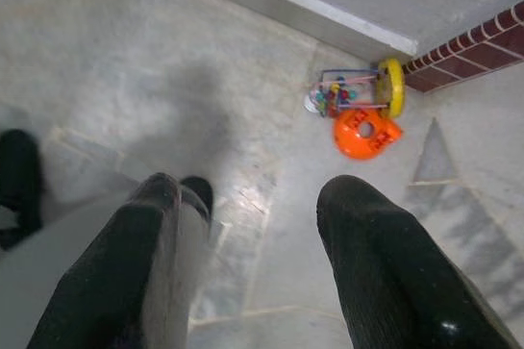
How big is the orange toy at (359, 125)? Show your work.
True size ~ 8.4 cm
Opposite edges: (347, 109), (380, 152)
Apparent size = sqrt((380 - 347)**2 + (152 - 109)**2) = 54 px
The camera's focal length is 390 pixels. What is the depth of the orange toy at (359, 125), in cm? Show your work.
Distance from the camera = focal length * true size / apparent size = 390 * 8.4 / 54 = 60.7 cm
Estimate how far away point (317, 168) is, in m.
0.631
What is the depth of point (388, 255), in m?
0.065
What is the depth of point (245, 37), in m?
0.627
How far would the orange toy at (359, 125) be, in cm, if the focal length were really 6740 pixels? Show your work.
Distance from the camera = focal length * true size / apparent size = 6740 * 8.4 / 54 = 1048.4 cm
